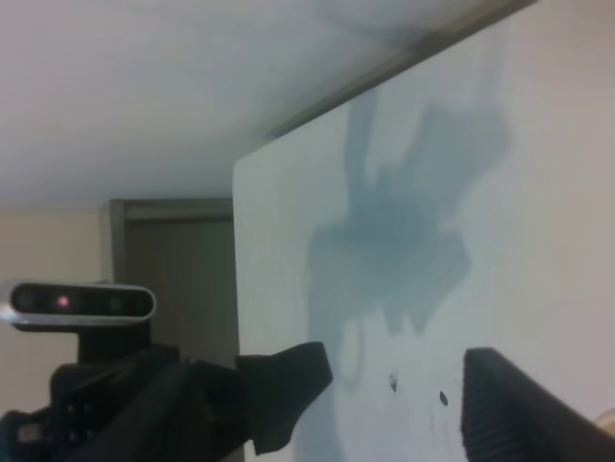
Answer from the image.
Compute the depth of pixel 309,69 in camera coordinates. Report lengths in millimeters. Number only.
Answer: 454
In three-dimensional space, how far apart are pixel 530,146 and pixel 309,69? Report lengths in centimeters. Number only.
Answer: 22.1
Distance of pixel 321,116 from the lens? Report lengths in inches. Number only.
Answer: 20.8
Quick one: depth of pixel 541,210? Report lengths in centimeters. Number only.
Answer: 27.5
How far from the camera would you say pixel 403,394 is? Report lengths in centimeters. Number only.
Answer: 40.8
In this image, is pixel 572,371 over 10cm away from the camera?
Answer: Yes
